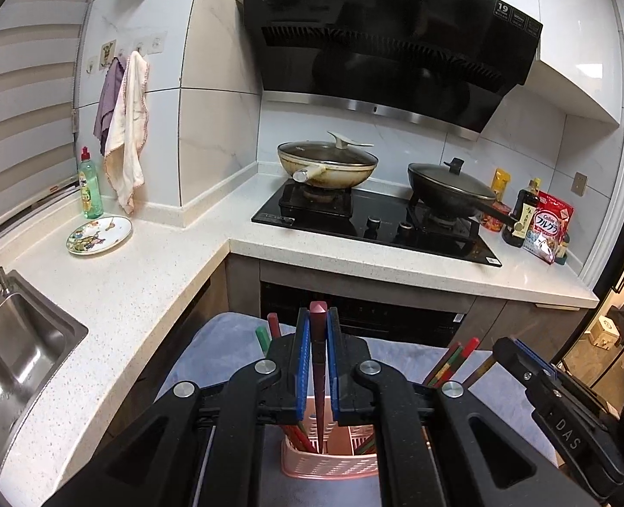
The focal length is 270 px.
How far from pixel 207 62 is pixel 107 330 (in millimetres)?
652

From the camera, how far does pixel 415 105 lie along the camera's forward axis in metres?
0.823

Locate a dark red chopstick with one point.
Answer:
(318, 367)

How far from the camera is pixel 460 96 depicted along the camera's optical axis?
72.4cm

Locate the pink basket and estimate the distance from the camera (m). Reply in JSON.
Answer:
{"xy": [330, 463], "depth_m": 0.196}

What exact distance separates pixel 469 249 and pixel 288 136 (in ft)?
2.715

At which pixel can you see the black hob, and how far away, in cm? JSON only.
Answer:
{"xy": [373, 225], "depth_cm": 71.8}

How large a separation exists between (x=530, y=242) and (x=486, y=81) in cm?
63.0

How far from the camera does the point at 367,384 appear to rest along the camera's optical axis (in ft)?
0.238

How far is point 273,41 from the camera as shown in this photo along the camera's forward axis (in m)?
0.673

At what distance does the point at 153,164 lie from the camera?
565mm

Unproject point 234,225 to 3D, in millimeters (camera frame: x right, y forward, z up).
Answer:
(-207, 684, 73)

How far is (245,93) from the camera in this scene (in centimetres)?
81.0

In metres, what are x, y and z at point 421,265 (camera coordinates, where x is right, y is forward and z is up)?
(0.272, 0.625, -0.031)

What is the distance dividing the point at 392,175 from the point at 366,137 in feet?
0.642

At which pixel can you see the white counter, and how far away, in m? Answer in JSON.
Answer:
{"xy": [166, 277], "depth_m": 0.469}

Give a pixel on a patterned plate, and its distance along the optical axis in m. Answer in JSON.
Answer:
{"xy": [100, 235], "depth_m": 0.534}

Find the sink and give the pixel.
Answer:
(19,337)

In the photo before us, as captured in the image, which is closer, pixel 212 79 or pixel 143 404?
pixel 143 404

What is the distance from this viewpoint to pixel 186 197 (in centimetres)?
63.3

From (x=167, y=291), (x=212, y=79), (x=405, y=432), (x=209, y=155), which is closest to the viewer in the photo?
(x=405, y=432)

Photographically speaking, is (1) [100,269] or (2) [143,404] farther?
(1) [100,269]

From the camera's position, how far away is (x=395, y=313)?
2.266 ft
